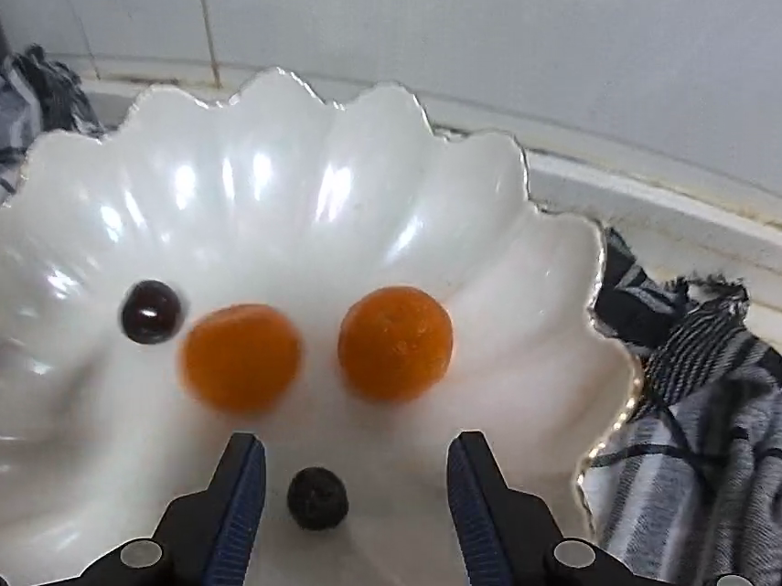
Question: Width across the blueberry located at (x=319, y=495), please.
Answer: 22mm

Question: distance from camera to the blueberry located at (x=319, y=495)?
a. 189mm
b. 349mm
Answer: a.

